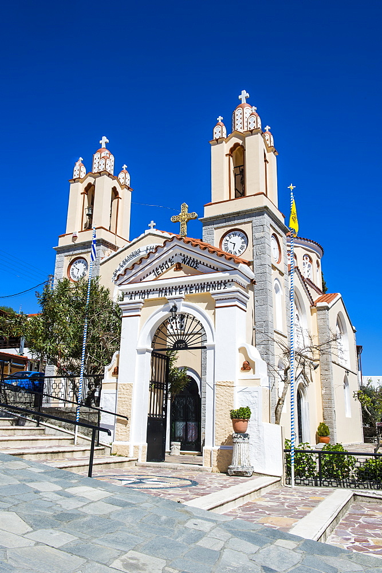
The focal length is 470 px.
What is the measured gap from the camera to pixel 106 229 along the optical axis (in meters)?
22.7

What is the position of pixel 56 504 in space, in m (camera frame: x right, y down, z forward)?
(-1.57, 2.54, 5.51)

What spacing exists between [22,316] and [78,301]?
16.2 ft

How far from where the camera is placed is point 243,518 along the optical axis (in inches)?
272

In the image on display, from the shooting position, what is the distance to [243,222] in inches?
705

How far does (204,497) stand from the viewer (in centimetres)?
766

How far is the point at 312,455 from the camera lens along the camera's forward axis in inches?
505

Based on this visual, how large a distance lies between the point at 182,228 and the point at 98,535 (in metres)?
11.6

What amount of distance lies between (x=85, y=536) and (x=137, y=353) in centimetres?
853

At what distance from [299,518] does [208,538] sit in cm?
261

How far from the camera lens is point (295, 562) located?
4680 mm

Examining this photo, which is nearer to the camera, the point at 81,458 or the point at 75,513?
the point at 75,513

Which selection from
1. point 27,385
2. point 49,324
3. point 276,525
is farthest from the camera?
point 27,385

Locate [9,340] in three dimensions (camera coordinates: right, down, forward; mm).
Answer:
(-12401, 3658, 32344)

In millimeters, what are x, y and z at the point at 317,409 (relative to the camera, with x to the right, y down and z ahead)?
(6002, 5852, 22453)

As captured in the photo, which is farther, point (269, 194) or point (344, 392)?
point (344, 392)

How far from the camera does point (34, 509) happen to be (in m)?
5.21

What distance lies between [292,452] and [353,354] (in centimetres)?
2001

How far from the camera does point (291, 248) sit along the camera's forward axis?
13.2 m

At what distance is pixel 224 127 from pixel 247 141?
5.20 ft

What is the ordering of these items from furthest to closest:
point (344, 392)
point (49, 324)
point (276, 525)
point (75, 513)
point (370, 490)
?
1. point (344, 392)
2. point (49, 324)
3. point (370, 490)
4. point (276, 525)
5. point (75, 513)

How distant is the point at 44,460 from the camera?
9.53 metres

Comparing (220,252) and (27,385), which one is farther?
(27,385)
